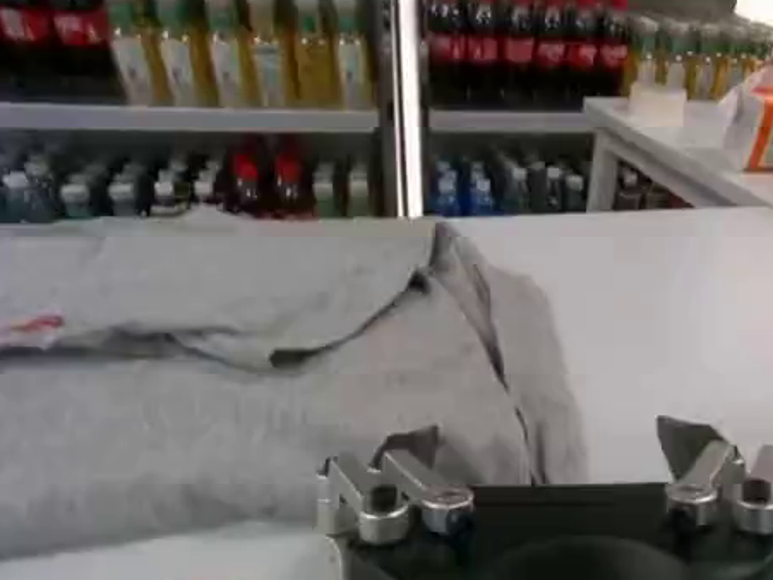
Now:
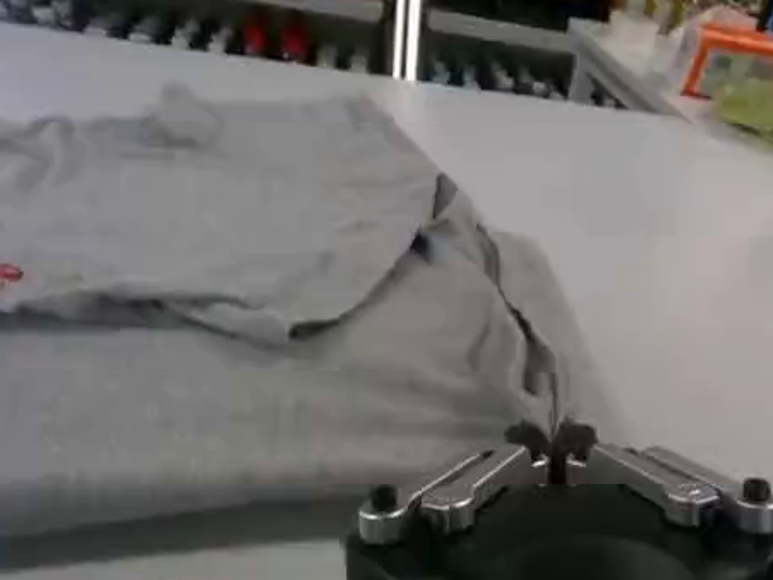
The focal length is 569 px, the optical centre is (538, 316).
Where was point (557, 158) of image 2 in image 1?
[662, 310]
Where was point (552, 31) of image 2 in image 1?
[566, 115]
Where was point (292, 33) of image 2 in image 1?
[285, 158]
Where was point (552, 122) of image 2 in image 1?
[629, 248]
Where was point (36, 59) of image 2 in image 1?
out of view
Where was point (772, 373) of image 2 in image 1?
out of view
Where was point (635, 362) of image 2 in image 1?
out of view
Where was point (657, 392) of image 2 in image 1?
out of view
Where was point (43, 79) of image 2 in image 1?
out of view
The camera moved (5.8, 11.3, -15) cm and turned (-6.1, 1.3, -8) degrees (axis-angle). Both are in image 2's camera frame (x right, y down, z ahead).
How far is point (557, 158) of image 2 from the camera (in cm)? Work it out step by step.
In image 1: (662, 310)
Lens distortion: small
Without the rotation = (662, 310) rotated by (6.1, -1.3, 8) degrees = (653, 266)
Disparity in y = 266 - 158 = 108 px
Pixels from centre = 266 - 316 = -50 px
Depth = (focal length * move down - pixels from centre * move ahead) / disparity = (569 * 11.3 - (-50) * (-15)) / 108 = (6429.7 - 750) / 108 = 5679.7 / 108 = 52.6 cm
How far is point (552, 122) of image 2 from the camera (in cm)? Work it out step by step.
In image 1: (629, 248)
Lens distortion: small
Without the rotation = (629, 248) rotated by (6.1, -1.3, 8) degrees = (630, 199)
Disparity in x = 630 - 552 = 78 px
Pixels from centre = 630 - 538 = 92 px
Depth = (focal length * move right - pixels from centre * move ahead) / disparity = (569 * 5.8 - 92 * (-15)) / 78 = (3300.2 - (-1380)) / 78 = 4680.2 / 78 = 60.0 cm
